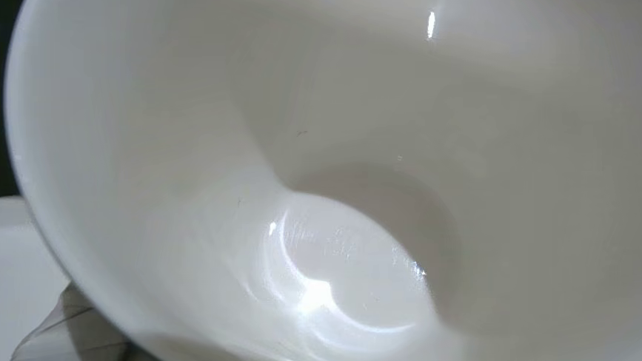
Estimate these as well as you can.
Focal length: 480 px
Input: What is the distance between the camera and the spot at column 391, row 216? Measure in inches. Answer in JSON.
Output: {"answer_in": 5.3}
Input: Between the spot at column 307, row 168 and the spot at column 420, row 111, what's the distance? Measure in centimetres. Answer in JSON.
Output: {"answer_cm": 3.4}
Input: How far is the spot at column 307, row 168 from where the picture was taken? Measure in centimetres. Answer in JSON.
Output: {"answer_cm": 13.5}
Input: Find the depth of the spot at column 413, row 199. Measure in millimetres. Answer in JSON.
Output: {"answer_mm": 133}
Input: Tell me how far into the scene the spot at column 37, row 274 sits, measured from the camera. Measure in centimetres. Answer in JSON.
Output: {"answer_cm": 18.8}
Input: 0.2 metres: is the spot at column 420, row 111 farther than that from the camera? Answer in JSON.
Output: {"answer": false}
